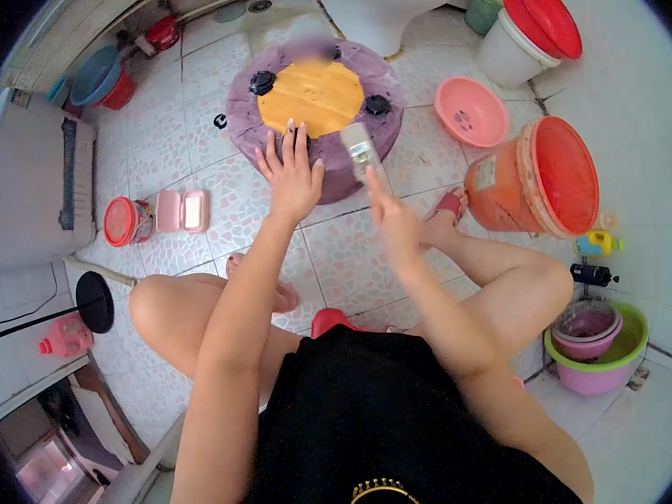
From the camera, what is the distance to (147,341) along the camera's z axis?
0.869 ft

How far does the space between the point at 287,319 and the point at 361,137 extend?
1.849 ft

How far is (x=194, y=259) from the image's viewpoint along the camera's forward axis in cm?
72.8

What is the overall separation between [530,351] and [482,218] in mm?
605

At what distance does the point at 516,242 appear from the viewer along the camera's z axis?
29.58 inches

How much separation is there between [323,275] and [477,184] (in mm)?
541

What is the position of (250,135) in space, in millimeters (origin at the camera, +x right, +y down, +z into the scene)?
(-151, -204, 402)

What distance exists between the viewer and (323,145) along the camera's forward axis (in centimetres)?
41.5

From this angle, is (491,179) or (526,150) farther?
(491,179)

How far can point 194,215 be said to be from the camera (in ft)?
2.292

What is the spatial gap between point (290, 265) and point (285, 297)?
0.098 m

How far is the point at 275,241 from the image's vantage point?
354 millimetres

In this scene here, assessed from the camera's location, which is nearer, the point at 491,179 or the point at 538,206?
the point at 538,206

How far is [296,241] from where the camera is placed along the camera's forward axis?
0.756 metres

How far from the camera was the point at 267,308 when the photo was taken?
1.052ft

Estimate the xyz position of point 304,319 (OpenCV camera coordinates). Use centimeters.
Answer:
(-9.5, 20.2, 75.9)

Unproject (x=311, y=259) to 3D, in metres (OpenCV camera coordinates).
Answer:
(-0.072, 0.022, 0.757)

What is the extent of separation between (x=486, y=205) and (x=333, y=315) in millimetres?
557

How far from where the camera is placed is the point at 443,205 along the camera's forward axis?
2.373 ft

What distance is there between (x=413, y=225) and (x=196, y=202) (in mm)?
637
